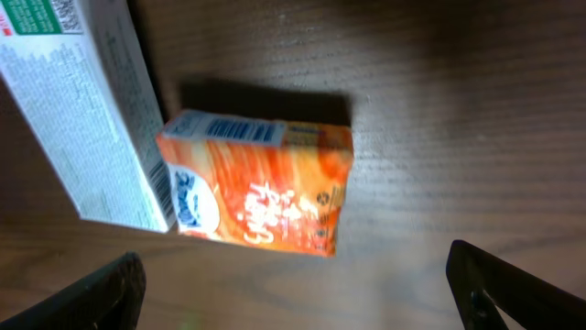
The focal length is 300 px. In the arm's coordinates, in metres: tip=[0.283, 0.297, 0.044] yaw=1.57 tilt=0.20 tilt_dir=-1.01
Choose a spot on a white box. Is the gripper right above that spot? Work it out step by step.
White box: pixel (74, 68)
Going straight down, the gripper lands at: (300, 223)
Gap right in the image ≈ -0.075 m
Gap up in the image ≈ 0.056 m
Image right, in the arm's axes = (cos(yaw), sin(yaw)) = (cos(1.57), sin(1.57)) = (0.001, 1.000)
Image up, in the arm's axes = (-sin(yaw), cos(yaw)) = (-1.000, 0.001)
Move = gap right × image right + gap up × image up = -0.075 × (0.001, 1.000) + 0.056 × (-1.000, 0.001) = (-0.056, -0.075) m
New position = tip + move = (0.283, 0.297) + (-0.056, -0.075) = (0.227, 0.222) m
Length of the move = √((-0.056)² + (-0.075)²) = 0.094 m
Lined up (within 0.02 m)? 0.094 ≥ 0.02, so no
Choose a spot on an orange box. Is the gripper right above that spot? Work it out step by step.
Orange box: pixel (259, 170)
Going straight down, the gripper lands at: (300, 223)
Gap right in the image ≈ -0.016 m
Gap up in the image ≈ 0.021 m
Image right, in the arm's axes = (cos(yaw), sin(yaw)) = (cos(1.57), sin(1.57)) = (0.001, 1.000)
Image up, in the arm's axes = (-sin(yaw), cos(yaw)) = (-1.000, 0.001)
Move = gap right × image right + gap up × image up = -0.016 × (0.001, 1.000) + 0.021 × (-1.000, 0.001) = (-0.021, -0.016) m
New position = tip + move = (0.283, 0.297) + (-0.021, -0.016) = (0.262, 0.281) m
Length of the move = √((-0.021)² + (-0.016)²) = 0.026 m
Lined up (within 0.02 m)? 0.026 ≥ 0.02, so no
